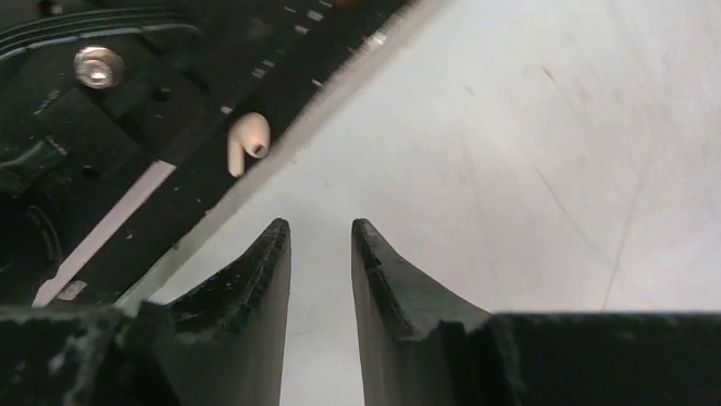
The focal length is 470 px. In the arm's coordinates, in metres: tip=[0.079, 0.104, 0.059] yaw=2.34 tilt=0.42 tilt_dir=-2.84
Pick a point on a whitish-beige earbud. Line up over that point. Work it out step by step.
Whitish-beige earbud: at (250, 134)
Where the gripper would land: (293, 149)
Error right in the picture ≈ -0.017 m
Error up in the picture ≈ 0.007 m
Picture right, in the arm's axes = (cos(yaw), sin(yaw)) = (cos(2.34), sin(2.34)) = (-0.696, 0.718)
Picture up, in the arm's axes = (-sin(yaw), cos(yaw)) = (-0.718, -0.696)
Move = error right × picture right + error up × picture up = -0.017 × (-0.696, 0.718) + 0.007 × (-0.718, -0.696) = (0.007, -0.017) m
Target = tip + move = (0.079, 0.104) + (0.007, -0.017) = (0.086, 0.087) m
Distance to move = √(0.007² + (-0.017)²) = 0.018 m
Lined up already (within 0.02 m)? 0.018 < 0.02, so yes
